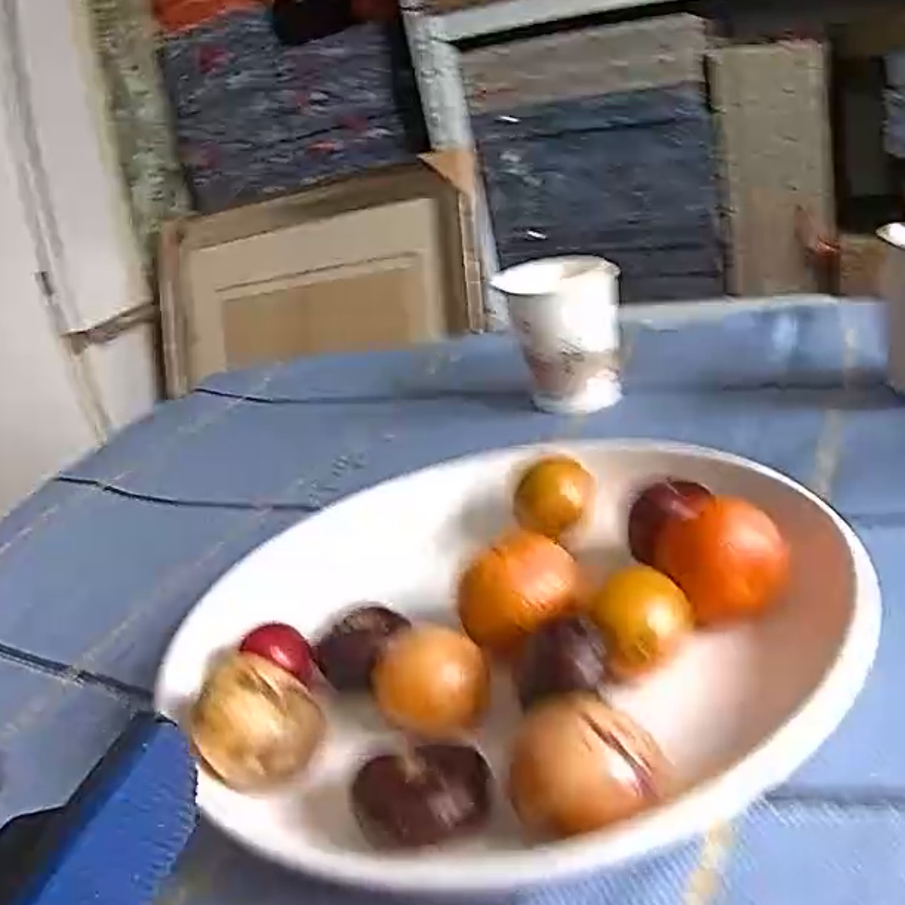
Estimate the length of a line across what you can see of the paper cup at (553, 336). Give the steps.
Actual size ≈ 6.6 cm
Opposite edges: (514, 338), (621, 333)
Size in the image = √((621 - 514)² + (338 - 333)²) = 107 px
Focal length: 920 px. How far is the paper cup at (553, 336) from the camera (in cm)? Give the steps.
Depth = focal length · actual size / size in the image = 920 · 6.6 / 107 = 56.7 cm
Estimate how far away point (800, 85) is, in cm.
125.2
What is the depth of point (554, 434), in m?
0.547
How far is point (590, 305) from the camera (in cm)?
54.6
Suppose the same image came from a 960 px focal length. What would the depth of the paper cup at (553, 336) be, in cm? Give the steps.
Depth = focal length · actual size / size in the image = 960 · 6.6 / 107 = 59.2 cm
